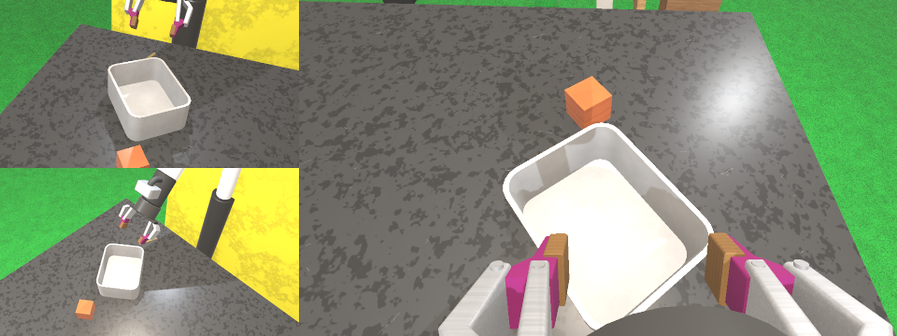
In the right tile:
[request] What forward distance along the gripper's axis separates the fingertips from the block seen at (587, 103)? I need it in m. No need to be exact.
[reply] Approximately 0.20 m.
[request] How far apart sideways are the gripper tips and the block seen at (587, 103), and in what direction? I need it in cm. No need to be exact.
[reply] Left 3 cm.
